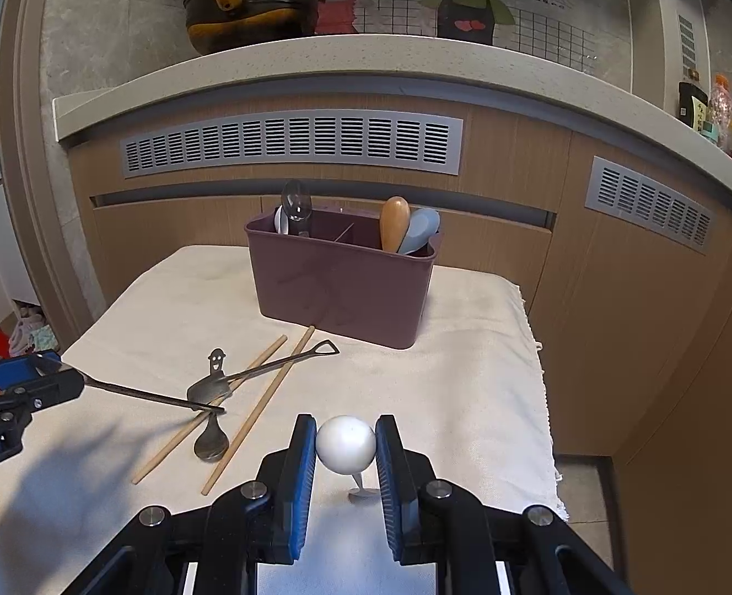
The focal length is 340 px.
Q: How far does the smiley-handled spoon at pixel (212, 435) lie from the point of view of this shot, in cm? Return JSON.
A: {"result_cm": 23.0}
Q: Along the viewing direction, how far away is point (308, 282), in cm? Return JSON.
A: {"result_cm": 32.4}
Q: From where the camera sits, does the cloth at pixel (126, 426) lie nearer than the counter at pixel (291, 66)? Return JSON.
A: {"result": true}
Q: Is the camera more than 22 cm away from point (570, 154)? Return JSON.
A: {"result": true}
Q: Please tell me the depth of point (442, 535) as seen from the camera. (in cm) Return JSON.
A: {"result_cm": 5.7}
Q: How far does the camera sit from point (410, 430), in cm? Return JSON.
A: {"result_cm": 25.0}
